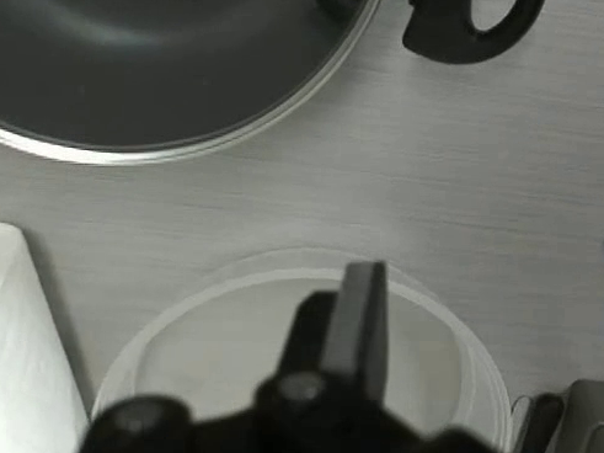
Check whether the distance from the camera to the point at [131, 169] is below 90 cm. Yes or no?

yes

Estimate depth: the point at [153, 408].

Its depth is about 11.3 cm.

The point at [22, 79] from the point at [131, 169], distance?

It comes to 12.0 cm.

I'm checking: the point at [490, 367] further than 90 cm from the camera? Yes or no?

no

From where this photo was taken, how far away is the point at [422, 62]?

The depth is 51.3 cm.

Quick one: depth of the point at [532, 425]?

The depth is 62.7 cm.

